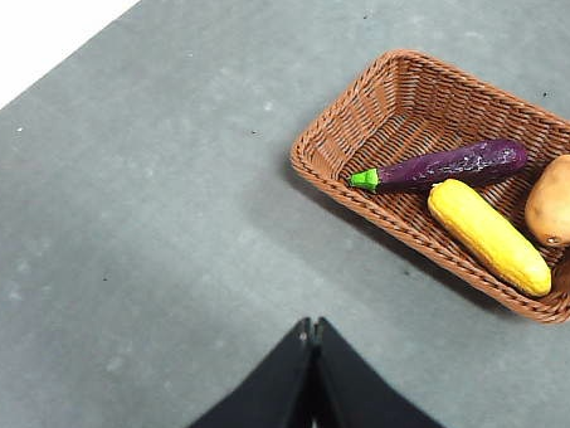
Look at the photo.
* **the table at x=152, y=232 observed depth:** 60.4 cm.
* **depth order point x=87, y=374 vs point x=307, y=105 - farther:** Point x=307, y=105.
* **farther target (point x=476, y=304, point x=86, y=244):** Point x=86, y=244.
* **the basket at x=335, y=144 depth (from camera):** 57.7 cm.
